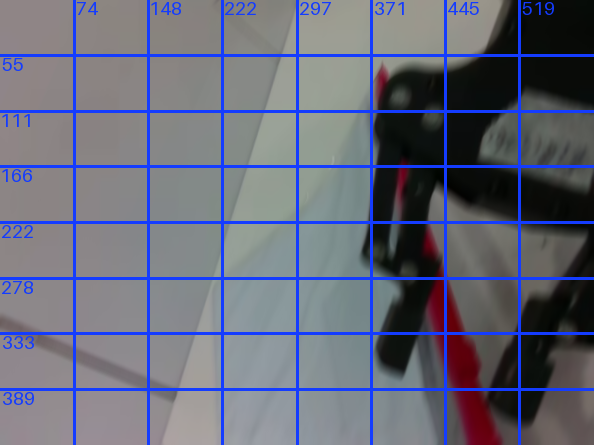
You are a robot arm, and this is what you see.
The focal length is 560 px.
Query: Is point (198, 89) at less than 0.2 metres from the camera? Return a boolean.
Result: False
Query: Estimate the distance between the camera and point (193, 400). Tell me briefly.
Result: Roughly 0.420 metres from the viewpoint.
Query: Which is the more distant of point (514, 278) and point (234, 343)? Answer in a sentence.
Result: Point (234, 343) is further away.
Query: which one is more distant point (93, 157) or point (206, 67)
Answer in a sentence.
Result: Point (206, 67) is further.
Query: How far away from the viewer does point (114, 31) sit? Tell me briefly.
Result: Roughly 0.464 metres.
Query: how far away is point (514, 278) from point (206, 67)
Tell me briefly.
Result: Best guess: 0.387 metres.
